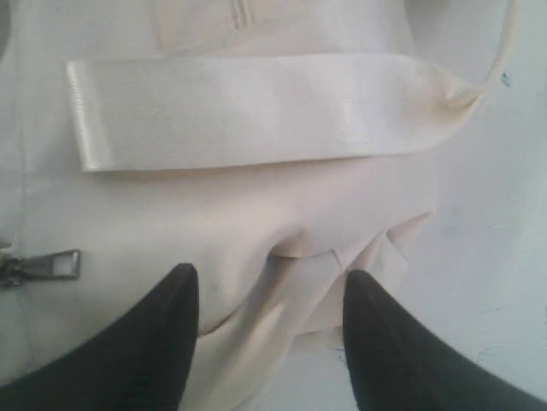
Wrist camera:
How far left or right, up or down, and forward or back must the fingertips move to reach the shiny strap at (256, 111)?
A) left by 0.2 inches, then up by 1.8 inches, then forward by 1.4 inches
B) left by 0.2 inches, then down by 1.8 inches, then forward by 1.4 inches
A
